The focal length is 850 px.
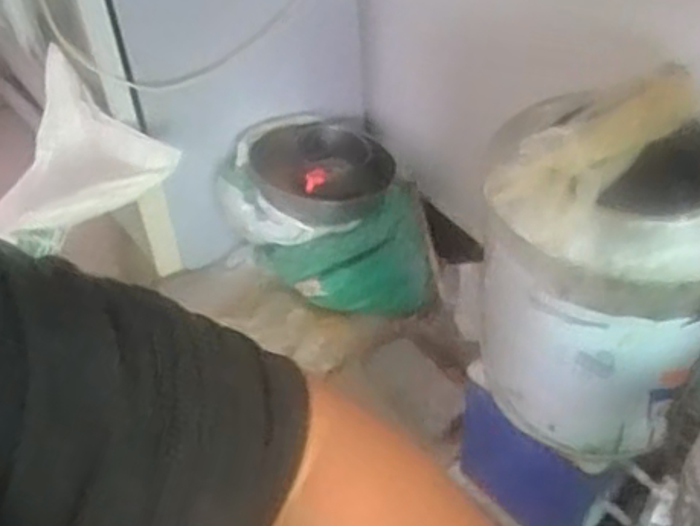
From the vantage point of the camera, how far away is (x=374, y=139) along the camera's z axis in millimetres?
1988

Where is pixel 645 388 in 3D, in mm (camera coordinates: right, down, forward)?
(395, 167, 1126)

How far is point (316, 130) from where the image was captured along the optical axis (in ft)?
6.801

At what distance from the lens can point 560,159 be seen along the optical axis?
1.000 metres

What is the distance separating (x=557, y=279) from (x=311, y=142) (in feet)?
3.999

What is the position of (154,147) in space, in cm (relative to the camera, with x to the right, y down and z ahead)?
(-42.1, -25.0, 185.8)

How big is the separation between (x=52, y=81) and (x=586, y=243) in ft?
5.129

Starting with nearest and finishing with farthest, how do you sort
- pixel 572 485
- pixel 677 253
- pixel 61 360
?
pixel 61 360
pixel 677 253
pixel 572 485

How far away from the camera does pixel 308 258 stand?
181.3 centimetres

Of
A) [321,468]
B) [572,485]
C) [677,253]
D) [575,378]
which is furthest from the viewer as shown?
[572,485]

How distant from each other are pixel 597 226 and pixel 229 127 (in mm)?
1219

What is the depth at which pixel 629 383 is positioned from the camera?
3.722 ft

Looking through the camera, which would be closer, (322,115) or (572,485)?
(572,485)

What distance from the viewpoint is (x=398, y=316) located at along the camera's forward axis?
1700mm

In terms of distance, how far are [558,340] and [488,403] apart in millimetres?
327

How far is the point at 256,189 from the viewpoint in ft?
6.225

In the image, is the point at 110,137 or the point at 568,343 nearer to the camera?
the point at 568,343

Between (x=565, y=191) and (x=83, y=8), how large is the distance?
1113mm

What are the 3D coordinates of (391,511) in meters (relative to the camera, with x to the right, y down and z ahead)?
(0.015, 0.089, 0.303)

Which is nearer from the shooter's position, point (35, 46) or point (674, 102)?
point (674, 102)

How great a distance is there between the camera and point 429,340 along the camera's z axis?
158.3 centimetres

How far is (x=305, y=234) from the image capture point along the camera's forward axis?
1832 millimetres

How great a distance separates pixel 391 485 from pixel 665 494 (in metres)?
1.050
